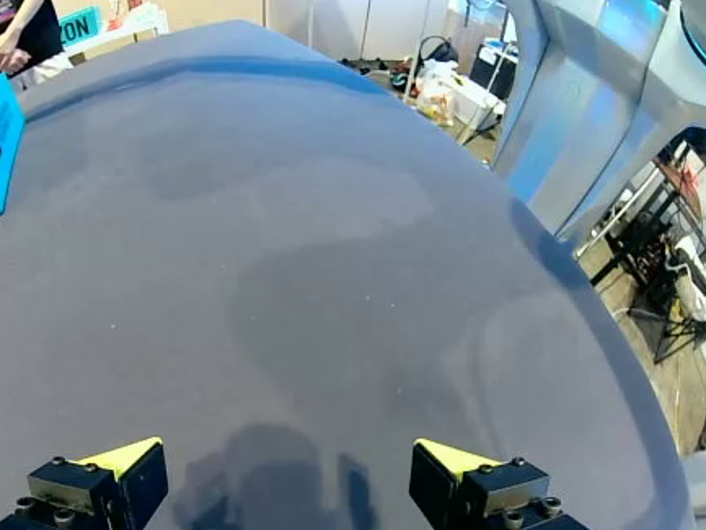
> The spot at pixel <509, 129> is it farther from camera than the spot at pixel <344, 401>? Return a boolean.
True
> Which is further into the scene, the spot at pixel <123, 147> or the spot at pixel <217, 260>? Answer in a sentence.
The more distant is the spot at pixel <123, 147>.
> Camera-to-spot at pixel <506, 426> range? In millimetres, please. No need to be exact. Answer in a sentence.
Its depth is about 247 millimeters.
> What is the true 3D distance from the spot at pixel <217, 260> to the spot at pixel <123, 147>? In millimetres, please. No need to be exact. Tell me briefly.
Around 267 millimeters.
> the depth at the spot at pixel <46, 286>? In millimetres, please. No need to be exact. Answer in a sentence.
It's about 240 millimeters away.
